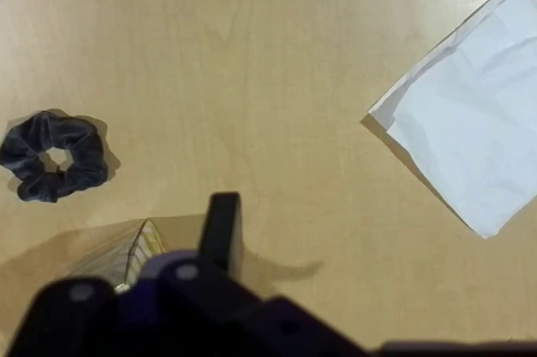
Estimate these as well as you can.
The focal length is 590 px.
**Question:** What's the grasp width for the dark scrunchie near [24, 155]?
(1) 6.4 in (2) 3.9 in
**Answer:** (2)

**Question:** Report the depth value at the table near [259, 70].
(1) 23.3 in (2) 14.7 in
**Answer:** (1)

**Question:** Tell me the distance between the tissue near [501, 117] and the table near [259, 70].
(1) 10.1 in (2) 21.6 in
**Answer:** (1)

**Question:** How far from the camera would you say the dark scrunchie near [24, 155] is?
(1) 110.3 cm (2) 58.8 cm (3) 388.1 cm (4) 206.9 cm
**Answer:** (2)

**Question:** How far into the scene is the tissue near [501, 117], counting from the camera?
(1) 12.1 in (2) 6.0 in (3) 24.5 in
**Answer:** (3)

